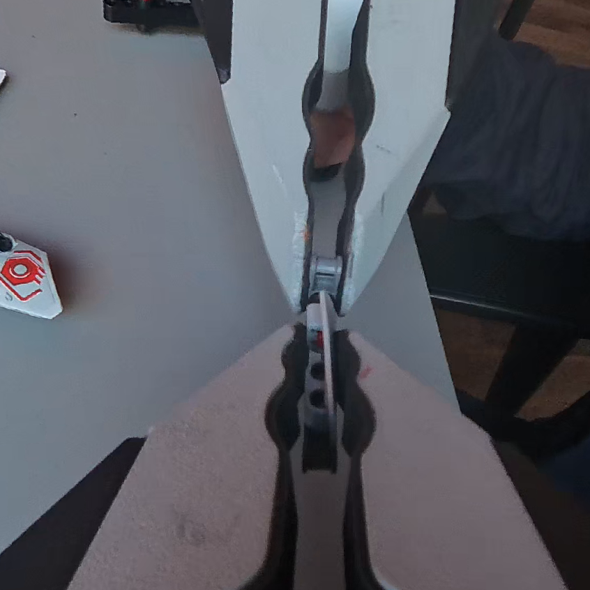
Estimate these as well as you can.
Estimate how far from the lens the surface at (83, 268) is. In inches, please. Answer in JSON.
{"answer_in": 8.5}

between the surface at (371, 231) and the surface at (7, 227) which is further from camera
Answer in JSON.
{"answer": "surface at (7, 227)"}

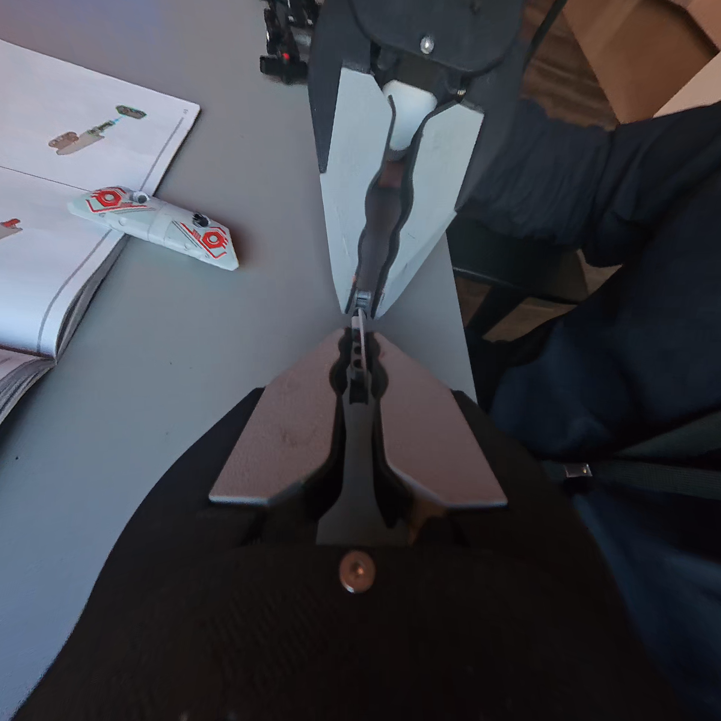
Estimate how far from the lens the surface at (575, 231) is. In inches, please. Answer in JSON.
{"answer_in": 12.9}

between the surface at (394, 308) and the surface at (44, 412) which is further from camera
Answer in JSON.
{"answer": "surface at (394, 308)"}

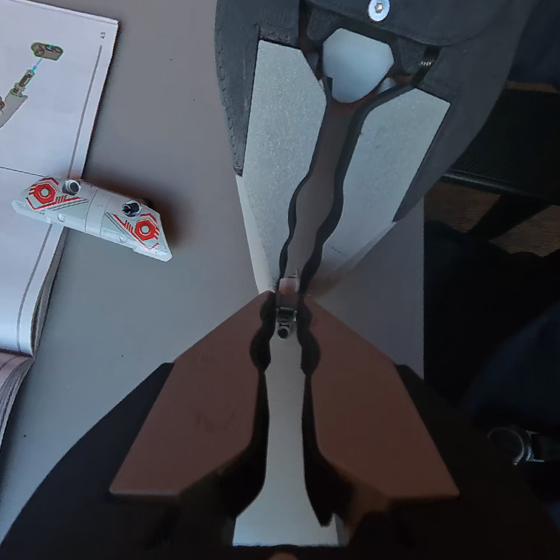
Estimate how far from the lens the surface at (411, 428) is. In inches, please. Answer in JSON.
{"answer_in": 2.8}

between the surface at (134, 456) and the surface at (33, 244) which is further from camera
Answer in JSON.
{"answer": "surface at (33, 244)"}

